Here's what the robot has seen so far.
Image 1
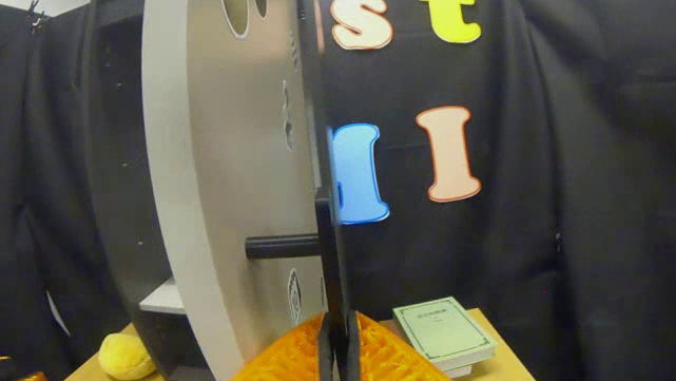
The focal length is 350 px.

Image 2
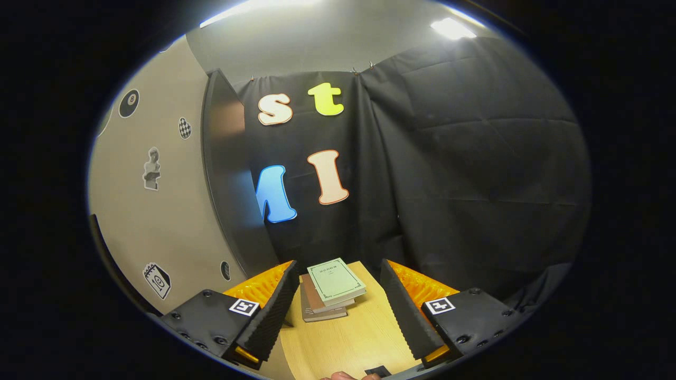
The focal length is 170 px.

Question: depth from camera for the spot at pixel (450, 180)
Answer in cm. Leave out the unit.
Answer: 62.2

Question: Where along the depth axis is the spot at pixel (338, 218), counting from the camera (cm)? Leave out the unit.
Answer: 92.9

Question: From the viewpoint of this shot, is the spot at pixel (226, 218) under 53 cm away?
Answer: Yes

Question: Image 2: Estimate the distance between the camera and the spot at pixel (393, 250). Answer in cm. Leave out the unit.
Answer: 92.1

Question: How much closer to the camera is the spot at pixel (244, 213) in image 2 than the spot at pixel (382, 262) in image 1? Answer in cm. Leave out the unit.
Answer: 56.7

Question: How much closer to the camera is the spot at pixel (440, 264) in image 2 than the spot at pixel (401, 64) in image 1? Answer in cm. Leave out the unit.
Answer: 25.2

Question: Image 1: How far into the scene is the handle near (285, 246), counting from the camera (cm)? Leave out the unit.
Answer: 12.2

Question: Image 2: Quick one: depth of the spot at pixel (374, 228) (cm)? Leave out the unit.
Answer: 92.6

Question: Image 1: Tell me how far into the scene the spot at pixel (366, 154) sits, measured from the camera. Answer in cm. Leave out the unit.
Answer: 95.4

